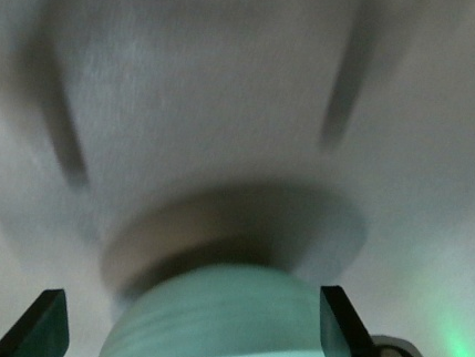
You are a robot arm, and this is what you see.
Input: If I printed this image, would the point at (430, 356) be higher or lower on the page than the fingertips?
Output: lower
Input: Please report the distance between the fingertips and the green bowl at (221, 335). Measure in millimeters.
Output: 18
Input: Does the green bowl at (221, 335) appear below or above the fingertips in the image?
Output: below
